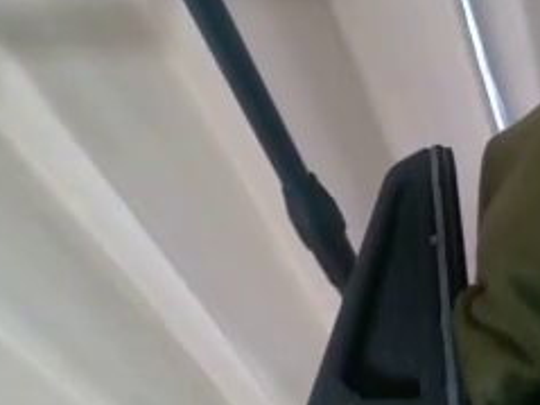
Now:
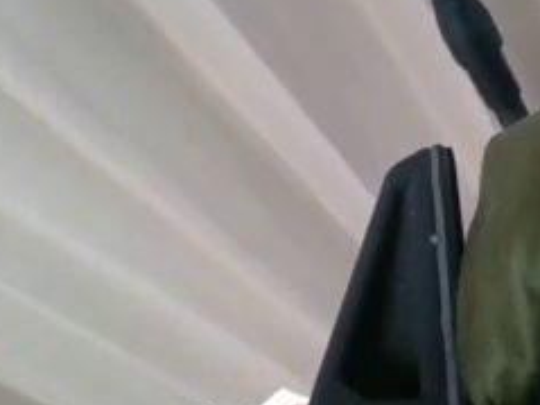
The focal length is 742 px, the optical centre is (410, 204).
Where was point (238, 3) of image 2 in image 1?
[100, 143]
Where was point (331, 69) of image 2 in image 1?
[190, 209]
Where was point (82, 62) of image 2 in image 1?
out of view
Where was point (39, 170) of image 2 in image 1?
out of view
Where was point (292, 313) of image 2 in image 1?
out of view
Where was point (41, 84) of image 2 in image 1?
out of view
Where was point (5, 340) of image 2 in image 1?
out of view
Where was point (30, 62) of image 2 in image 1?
out of view
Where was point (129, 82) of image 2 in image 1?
out of view
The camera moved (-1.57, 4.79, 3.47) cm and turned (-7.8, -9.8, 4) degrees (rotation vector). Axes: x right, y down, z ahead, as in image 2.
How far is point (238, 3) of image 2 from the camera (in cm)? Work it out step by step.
Same point in image 1: (100, 143)
Lens distortion: small
Without the rotation = (100, 143) rotated by (7.8, 9.8, -4) degrees = (230, 62)
Disparity in y = 62 - 3 = 59 px
Pixels from centre = 62 - 204 = -142 px
Depth = (focal length × move down - pixels from centre × move ahead) / disparity = (742 × 4.79 - (-142) × 3.47) / 59 = (3554.18 - (-492.74)) / 59 = 4046.92 / 59 = 68.6 cm
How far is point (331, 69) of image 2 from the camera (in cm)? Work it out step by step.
Same point in image 1: (190, 209)
Lens distortion: small
Without the rotation = (190, 209) rotated by (7.8, 9.8, -4) degrees = (319, 120)
Disparity in y = 120 - 69 = 51 px
Pixels from centre = 120 - 204 = -84 px
Depth = (focal length × move down - pixels from centre × move ahead) / disparity = (742 × 4.79 - (-84) × 3.47) / 51 = (3554.18 - (-291.48)) / 51 = 3845.66 / 51 = 75.4 cm
